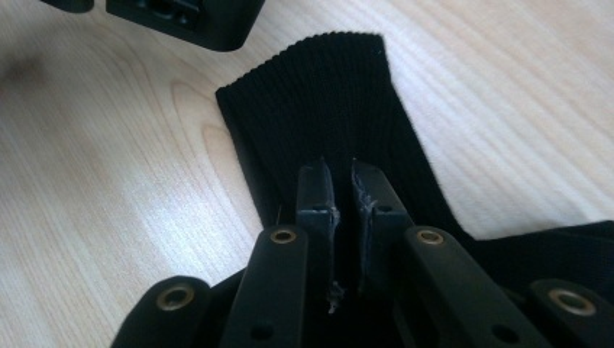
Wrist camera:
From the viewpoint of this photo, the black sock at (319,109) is 11.6 cm away.
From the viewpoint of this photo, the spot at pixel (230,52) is 15.1 cm away.
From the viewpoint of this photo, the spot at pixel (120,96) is 14.9 cm away.
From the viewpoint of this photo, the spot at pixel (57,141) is 14.6 cm away.
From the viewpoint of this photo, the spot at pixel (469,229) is 12.4 cm away.
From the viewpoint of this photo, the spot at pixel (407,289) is 7.2 cm away.
